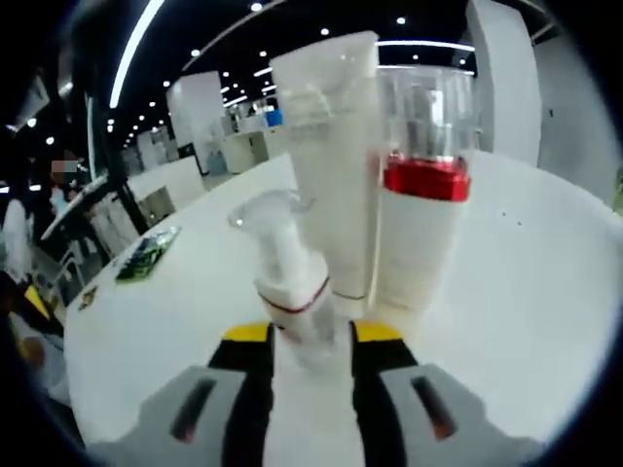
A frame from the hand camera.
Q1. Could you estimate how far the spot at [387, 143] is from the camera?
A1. Roughly 0.076m

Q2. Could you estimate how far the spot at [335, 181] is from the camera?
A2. Roughly 0.090m

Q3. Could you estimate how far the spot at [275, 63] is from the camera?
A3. Roughly 0.079m

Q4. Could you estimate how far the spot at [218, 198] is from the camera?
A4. Roughly 0.449m

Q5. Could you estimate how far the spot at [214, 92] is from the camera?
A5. Roughly 3.383m

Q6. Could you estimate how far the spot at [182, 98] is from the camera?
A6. Roughly 2.906m

